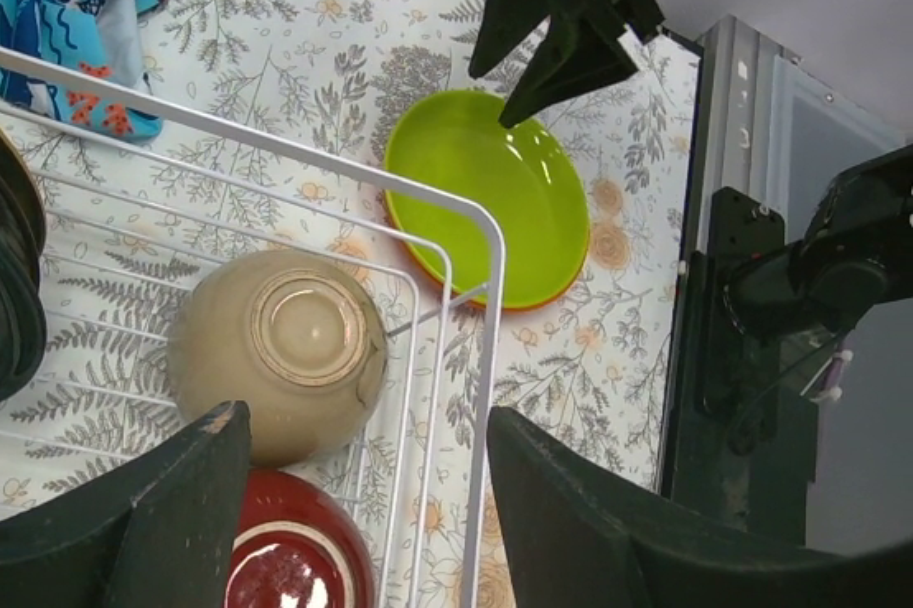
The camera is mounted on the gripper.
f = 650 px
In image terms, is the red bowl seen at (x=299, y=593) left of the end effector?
yes

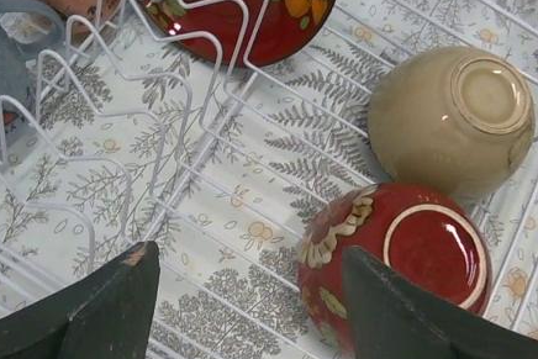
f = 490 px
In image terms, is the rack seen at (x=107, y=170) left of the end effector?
yes

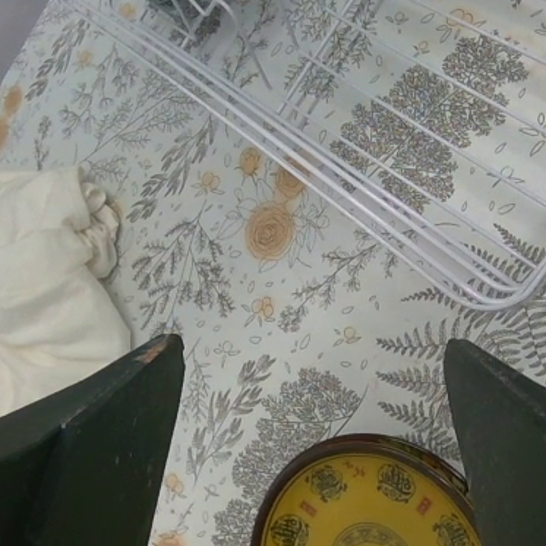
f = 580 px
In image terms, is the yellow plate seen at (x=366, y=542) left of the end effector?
no

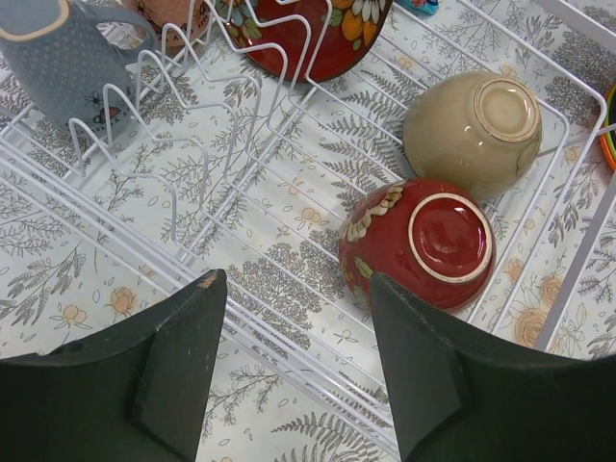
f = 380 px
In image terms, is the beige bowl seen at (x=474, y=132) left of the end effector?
no

